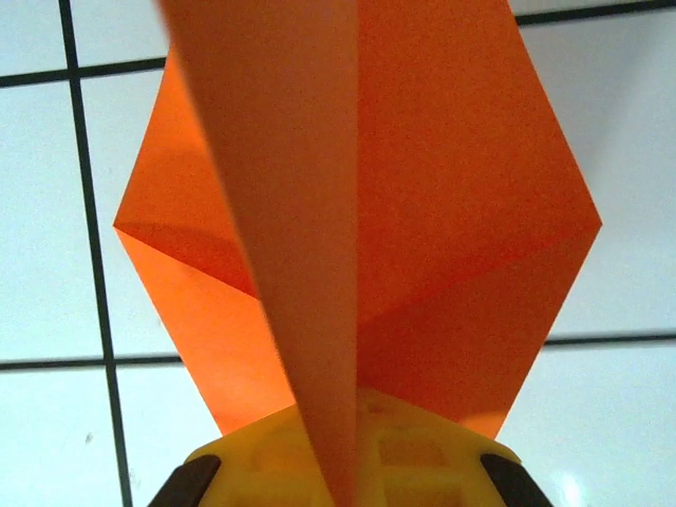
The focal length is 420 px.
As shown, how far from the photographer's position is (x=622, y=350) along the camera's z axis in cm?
13.1

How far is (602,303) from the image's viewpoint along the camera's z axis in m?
0.130

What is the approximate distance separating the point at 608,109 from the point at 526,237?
67mm

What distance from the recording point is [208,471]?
0.199ft

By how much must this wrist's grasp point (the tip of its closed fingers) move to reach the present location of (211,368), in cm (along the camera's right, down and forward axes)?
(-3.1, -0.9, 0.4)

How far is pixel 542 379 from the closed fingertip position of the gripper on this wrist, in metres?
0.077

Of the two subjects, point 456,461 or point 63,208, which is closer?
point 456,461

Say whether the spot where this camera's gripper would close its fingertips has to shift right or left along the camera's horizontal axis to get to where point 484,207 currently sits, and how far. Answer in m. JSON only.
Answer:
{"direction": "right", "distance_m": 0.028}

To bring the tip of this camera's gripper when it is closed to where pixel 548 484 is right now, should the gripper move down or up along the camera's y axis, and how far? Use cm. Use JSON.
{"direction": "down", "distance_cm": 4.1}

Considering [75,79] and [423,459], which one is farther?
[75,79]

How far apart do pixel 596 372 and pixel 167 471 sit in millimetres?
151

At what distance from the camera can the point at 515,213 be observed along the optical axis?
88 millimetres

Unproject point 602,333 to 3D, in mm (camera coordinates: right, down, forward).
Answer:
(84, 24, 131)

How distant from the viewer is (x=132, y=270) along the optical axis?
0.471 feet

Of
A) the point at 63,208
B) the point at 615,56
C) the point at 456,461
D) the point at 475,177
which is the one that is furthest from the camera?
the point at 63,208

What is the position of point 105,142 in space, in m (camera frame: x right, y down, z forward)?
(-0.079, -0.039, 0.140)

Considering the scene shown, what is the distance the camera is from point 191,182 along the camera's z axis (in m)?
0.087

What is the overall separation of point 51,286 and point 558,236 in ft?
0.530

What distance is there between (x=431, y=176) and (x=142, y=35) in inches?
4.50

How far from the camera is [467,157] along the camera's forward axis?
8.2 centimetres

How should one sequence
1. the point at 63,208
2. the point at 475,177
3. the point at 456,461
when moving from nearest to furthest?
the point at 456,461
the point at 475,177
the point at 63,208

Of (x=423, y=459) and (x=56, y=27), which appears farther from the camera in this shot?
(x=56, y=27)

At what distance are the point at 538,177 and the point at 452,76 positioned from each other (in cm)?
2.9

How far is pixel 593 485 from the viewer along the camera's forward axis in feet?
0.447

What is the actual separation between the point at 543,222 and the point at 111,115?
0.447 ft

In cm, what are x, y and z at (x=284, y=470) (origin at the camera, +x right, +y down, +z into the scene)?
(-0.8, 3.2, 6.2)

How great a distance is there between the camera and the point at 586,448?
135 millimetres
